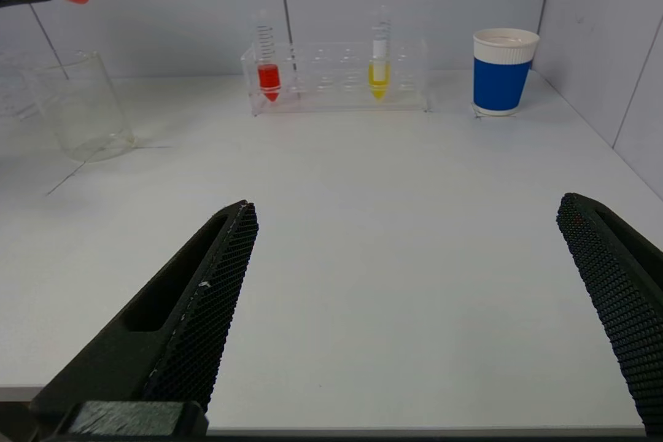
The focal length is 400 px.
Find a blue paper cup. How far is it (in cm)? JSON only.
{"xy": [506, 45], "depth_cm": 45.3}
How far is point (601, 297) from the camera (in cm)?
10.2
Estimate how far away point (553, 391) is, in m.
0.223
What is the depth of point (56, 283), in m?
0.300
